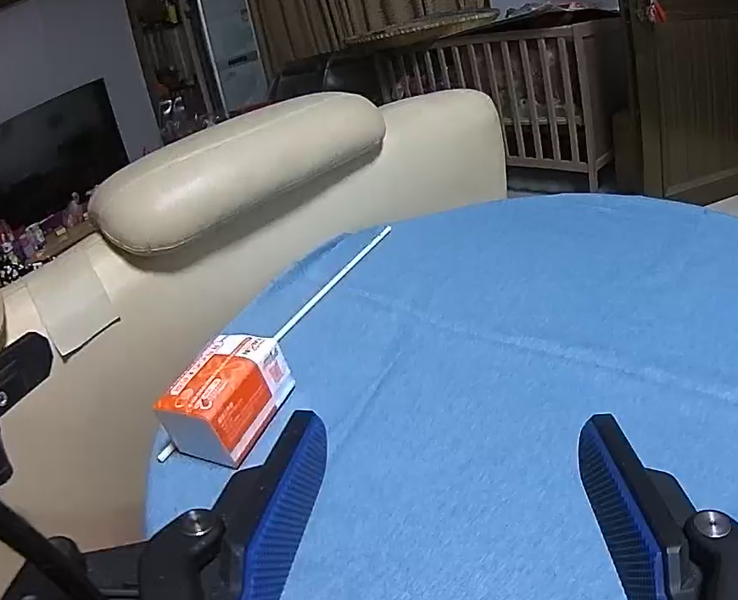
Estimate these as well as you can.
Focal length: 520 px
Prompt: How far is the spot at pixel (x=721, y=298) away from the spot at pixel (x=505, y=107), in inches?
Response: That's roughly 80.7 in.

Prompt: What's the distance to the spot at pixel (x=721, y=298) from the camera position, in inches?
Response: Roughly 20.8 in.

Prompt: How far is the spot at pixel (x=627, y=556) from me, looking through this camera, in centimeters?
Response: About 8.3 cm.

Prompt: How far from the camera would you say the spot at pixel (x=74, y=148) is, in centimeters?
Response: That's 361.6 cm.

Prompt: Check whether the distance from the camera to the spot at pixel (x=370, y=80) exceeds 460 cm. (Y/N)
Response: N

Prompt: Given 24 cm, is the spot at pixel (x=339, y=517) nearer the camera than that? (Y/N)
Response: N

